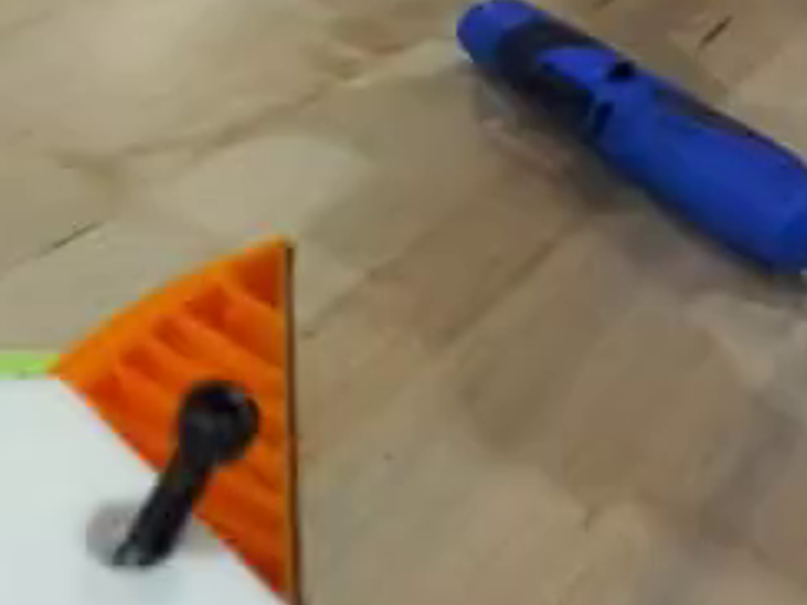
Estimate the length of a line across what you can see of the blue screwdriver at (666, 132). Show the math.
Actual size ~ 4.5 cm
Opposite edges: (632, 184), (691, 96)
Size in the image = sqrt((691 - 632)**2 + (184 - 96)**2) = 106 px
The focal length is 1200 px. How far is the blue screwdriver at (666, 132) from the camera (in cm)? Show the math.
Depth = focal length * actual size / size in the image = 1200 * 4.5 / 106 = 50.9 cm
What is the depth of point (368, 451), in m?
0.389
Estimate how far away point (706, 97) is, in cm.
61.4
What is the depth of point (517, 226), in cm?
50.1
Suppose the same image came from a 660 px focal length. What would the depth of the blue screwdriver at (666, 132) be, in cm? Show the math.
Depth = focal length * actual size / size in the image = 660 * 4.5 / 106 = 28.0 cm
